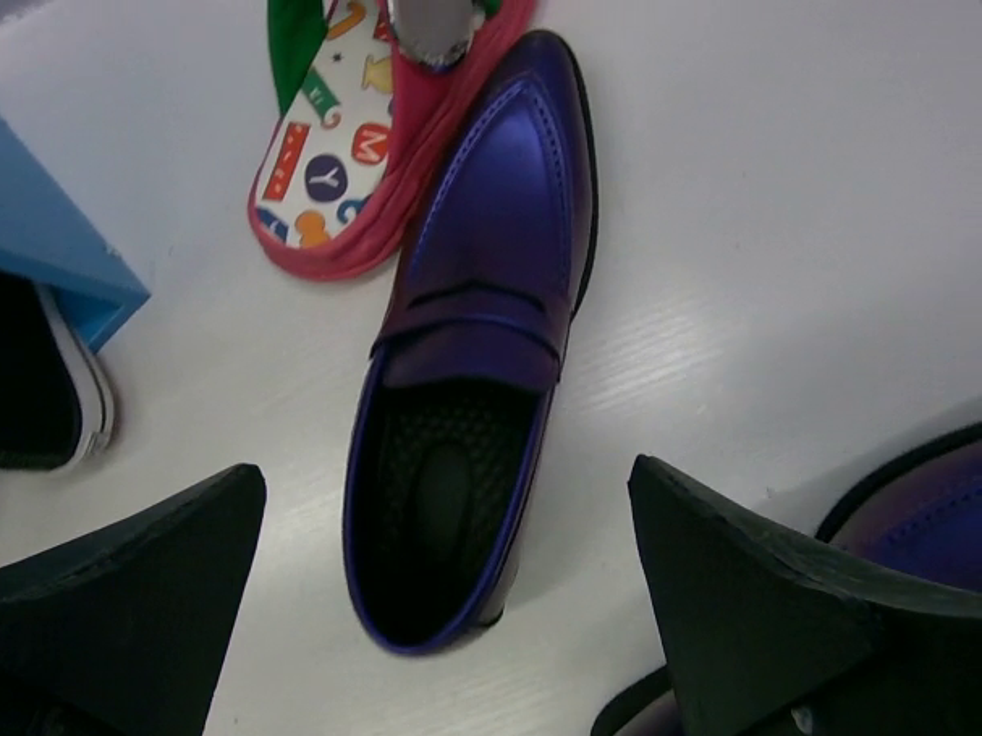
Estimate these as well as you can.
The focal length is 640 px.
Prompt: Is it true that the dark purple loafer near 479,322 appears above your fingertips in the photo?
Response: yes

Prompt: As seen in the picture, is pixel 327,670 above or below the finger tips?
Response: below

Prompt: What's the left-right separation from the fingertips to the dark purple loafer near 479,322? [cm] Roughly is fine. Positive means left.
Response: -1

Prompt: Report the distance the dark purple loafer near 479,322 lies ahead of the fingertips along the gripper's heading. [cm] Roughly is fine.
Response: 11

